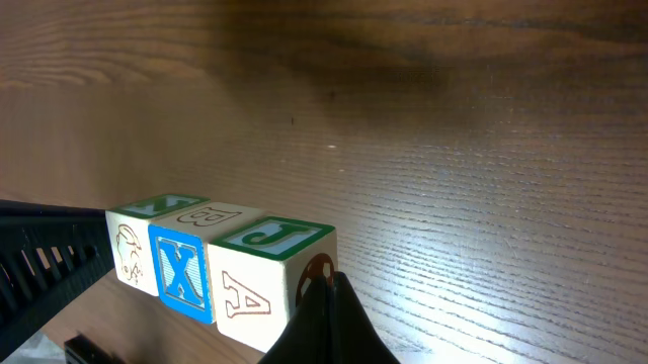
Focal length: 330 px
**Question:** Which would the camera see as farther away: pixel (480, 347) or pixel (263, 26)?
**Answer:** pixel (263, 26)

**Question:** Pixel (329, 320) vs pixel (166, 317), which is nearer the lens?
**Answer:** pixel (329, 320)

**Question:** What's the distance to pixel (331, 95) from the camera position?
**Answer:** 22.1 centimeters

**Question:** Tell me whether pixel (630, 291) is closer to the camera than pixel (394, 295). Write 1 for yes and 0 for no.
**Answer:** 1

